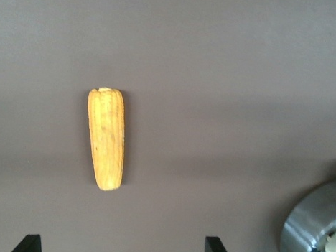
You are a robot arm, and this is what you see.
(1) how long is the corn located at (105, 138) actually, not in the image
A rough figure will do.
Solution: 15 cm
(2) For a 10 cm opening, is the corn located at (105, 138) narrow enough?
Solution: yes
